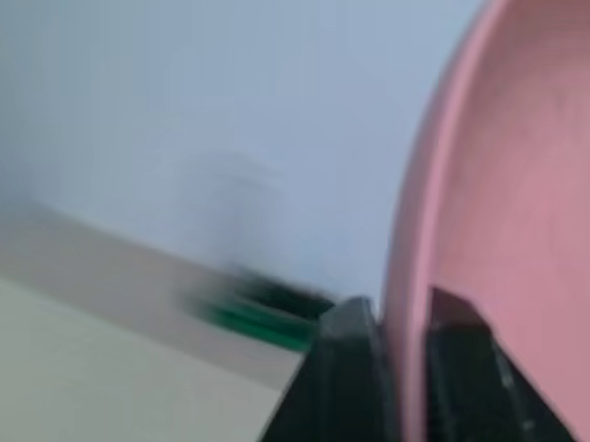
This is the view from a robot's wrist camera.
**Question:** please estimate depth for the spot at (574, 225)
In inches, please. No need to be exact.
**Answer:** ~5 in

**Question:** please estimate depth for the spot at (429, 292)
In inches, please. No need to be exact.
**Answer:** ~3 in

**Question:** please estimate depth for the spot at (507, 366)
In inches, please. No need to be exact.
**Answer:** ~3 in

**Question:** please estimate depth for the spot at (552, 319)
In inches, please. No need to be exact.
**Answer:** ~5 in

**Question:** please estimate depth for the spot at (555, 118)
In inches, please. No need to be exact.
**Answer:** ~5 in

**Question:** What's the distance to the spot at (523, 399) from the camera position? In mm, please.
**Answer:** ~64 mm

